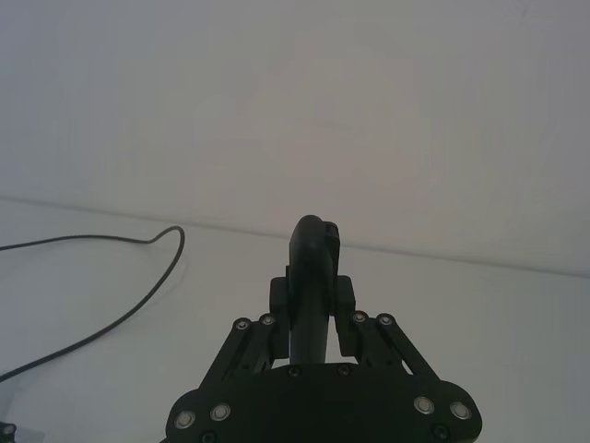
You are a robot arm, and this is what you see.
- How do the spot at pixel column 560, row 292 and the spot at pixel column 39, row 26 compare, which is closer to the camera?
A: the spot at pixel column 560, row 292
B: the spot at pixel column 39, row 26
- A: the spot at pixel column 560, row 292
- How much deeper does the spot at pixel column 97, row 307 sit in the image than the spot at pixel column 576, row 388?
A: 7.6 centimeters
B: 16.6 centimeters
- A: 7.6 centimeters
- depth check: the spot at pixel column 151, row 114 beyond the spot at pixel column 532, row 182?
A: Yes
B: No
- A: Yes
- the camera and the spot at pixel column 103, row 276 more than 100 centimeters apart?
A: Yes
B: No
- B: No
